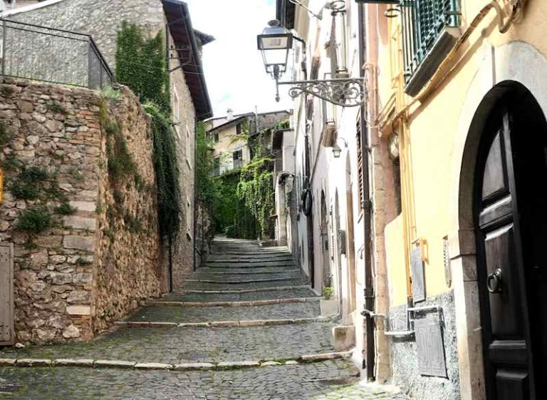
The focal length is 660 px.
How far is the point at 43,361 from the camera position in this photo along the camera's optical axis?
8.48 metres

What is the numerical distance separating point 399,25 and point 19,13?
1331 cm

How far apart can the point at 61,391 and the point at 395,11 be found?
17.0 ft

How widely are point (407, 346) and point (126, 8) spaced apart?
13.1 meters

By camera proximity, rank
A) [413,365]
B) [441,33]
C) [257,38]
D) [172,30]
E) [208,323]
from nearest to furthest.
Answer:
[441,33]
[413,365]
[257,38]
[208,323]
[172,30]

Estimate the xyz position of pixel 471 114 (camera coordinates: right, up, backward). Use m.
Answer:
(1.24, 0.54, -4.14)

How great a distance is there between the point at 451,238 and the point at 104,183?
7577mm

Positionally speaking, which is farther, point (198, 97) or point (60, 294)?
point (198, 97)

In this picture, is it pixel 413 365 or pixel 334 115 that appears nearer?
pixel 413 365

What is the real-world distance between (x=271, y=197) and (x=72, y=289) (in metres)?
24.4

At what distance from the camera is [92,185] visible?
34.5 feet

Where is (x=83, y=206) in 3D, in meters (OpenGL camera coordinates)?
(-2.98, -0.10, -10.39)

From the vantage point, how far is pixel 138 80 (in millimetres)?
16094

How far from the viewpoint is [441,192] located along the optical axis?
495 centimetres

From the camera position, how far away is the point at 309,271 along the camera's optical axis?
1745cm

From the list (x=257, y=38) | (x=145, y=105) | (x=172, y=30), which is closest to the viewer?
(x=257, y=38)

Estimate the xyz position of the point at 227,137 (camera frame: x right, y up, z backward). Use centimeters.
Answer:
(-332, 452, -4772)

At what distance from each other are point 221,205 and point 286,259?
1053cm

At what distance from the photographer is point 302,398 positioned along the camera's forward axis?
21.9ft

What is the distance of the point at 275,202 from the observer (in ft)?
108

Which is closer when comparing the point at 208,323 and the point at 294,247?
the point at 208,323

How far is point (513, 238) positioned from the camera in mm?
3811

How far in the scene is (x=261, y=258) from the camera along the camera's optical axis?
82.2ft
